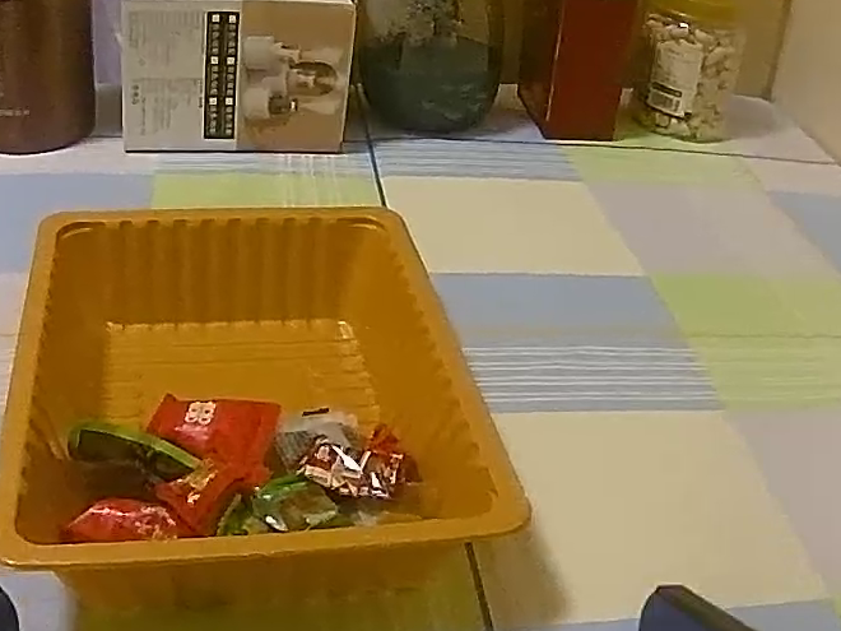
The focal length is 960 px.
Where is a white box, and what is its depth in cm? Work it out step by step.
Location: (238, 52)
Opposite edges: (121, 53), (351, 55)
Span in pixels = sqrt((351 - 121)^2 + (55 - 53)^2) = 230 px
Physical span: about 18.4 cm
Distance = focal length * physical span / span in pixels = 960 * 18.4 / 230 = 76.8 cm
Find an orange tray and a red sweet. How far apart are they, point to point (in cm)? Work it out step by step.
Orange tray: pixel (147, 306), depth: about 56.9 cm
Red sweet: pixel (231, 432), depth: about 46.0 cm
Difference across the image: about 9.2 cm
Depth difference = 56.9 - 46.0 = 10.9 cm
Straight-line distance = sqrt(difference across the image^2 + depth difference^2) = sqrt(9.2^2 + 10.9^2) = 14.3 cm
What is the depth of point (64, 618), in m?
0.40
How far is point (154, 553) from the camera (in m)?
0.35
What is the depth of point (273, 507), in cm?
41.7
